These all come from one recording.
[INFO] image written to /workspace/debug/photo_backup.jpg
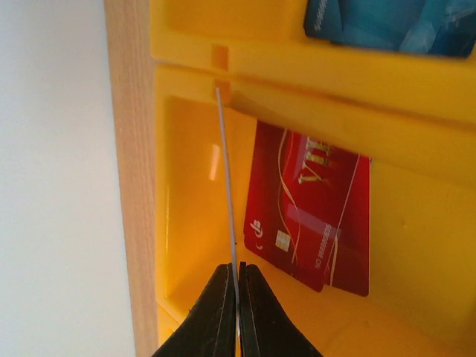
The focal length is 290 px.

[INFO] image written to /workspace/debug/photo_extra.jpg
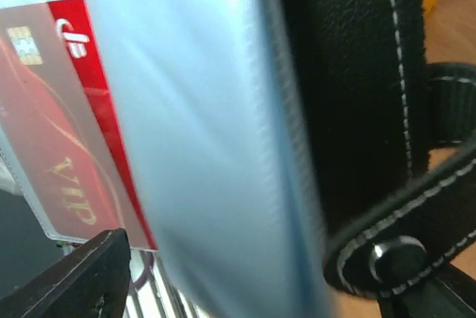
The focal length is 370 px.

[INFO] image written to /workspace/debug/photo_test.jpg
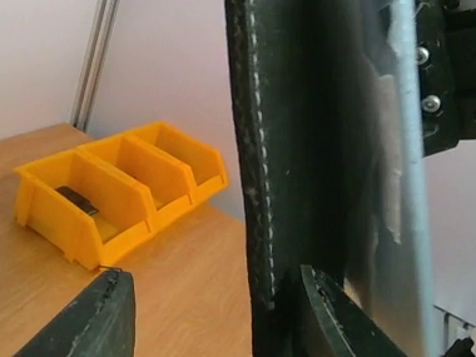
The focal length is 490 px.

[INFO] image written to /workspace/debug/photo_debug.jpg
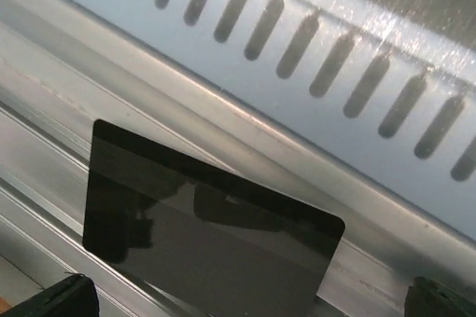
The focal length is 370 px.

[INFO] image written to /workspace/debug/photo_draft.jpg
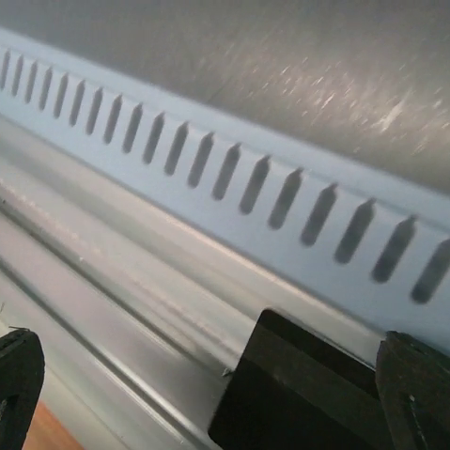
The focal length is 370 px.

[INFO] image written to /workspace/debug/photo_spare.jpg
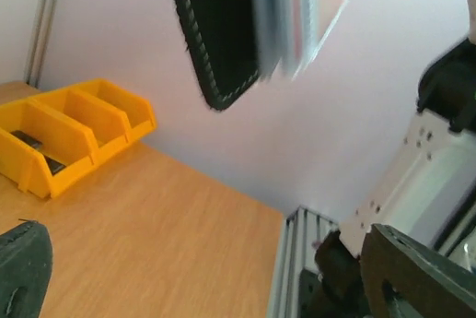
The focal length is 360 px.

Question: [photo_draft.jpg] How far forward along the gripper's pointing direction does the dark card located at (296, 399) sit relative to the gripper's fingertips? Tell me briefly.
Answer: Approx. 0.8 cm.

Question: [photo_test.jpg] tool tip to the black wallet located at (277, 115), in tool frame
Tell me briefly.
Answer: About 1.2 cm right, 3.2 cm up and 1.5 cm forward.

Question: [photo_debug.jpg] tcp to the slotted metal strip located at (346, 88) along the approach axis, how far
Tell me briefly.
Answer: Something like 2.9 cm.

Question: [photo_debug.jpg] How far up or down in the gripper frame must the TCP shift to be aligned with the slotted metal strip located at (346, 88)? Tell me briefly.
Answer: I'd say 4.8 cm up.

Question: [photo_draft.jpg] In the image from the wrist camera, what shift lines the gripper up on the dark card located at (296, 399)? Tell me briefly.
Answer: Correction is 2.7 cm right and 2.7 cm down.

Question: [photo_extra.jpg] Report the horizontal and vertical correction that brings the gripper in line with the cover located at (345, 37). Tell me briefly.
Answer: 1.6 cm right and 5.7 cm up, then it's aligned.

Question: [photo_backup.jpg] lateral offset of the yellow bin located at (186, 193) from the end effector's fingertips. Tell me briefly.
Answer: It's 2.3 cm left.

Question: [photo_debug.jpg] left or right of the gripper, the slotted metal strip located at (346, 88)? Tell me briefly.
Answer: Right, no doubt.

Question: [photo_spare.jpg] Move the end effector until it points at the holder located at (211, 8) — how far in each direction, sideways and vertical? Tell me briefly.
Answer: 0.1 cm right and 5.8 cm up.

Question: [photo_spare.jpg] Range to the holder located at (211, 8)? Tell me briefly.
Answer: I'd estimate 8.6 cm.

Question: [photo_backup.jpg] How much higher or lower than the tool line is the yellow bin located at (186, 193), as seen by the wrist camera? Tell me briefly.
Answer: Shift 0.9 cm up to line up.

